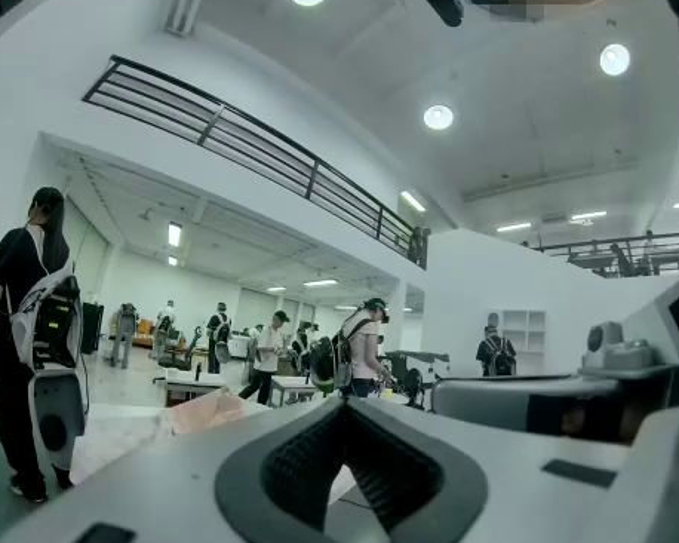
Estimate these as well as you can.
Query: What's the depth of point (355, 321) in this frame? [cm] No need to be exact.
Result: Point (355, 321) sits about 185 cm away.
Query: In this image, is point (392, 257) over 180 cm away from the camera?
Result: Yes
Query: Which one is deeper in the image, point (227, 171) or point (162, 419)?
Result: Probably point (227, 171).
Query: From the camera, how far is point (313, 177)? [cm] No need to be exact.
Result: Its depth is about 318 cm.
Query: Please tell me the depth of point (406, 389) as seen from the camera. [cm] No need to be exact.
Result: 253 cm from the camera.
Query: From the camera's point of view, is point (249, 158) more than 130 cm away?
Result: Yes
